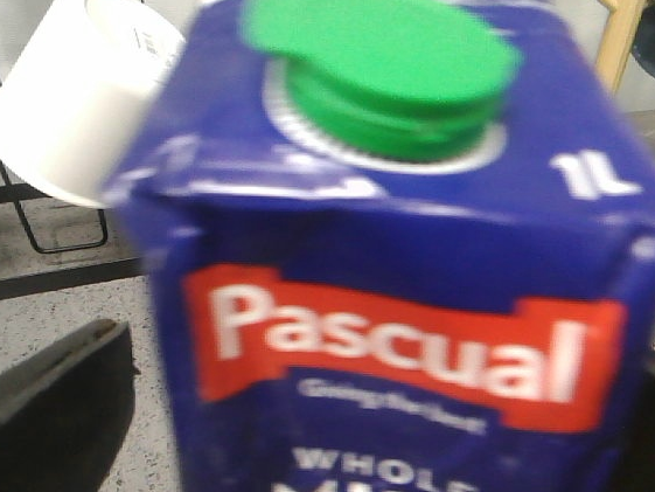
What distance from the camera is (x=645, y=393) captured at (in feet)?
0.250

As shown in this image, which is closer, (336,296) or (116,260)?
(336,296)

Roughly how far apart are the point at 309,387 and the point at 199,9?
0.070 meters

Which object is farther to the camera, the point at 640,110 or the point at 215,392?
the point at 640,110

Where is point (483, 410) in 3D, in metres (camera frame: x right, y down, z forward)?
(0.020, 0.021, 0.072)

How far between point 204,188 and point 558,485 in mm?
61

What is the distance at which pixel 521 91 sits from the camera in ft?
0.257

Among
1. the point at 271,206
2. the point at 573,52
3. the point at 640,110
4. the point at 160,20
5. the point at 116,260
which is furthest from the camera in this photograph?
the point at 640,110

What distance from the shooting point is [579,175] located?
65 millimetres

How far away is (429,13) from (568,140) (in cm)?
2.5

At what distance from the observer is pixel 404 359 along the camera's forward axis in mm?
70

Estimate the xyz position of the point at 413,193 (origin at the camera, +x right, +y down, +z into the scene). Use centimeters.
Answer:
(0.9, -0.6, 6.2)

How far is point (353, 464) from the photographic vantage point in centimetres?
8.0

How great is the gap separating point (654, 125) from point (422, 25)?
0.605 meters

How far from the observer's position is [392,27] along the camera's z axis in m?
0.073

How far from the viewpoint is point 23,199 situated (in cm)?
44.3

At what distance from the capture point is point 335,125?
0.067 meters

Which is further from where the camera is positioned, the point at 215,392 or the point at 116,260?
the point at 116,260

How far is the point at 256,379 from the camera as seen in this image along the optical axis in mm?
74

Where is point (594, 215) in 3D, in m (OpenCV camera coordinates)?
(0.029, -0.003, 0.061)

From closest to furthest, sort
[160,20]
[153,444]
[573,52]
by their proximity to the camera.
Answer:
[573,52], [153,444], [160,20]

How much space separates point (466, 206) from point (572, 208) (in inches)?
0.46

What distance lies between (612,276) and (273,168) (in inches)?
1.54
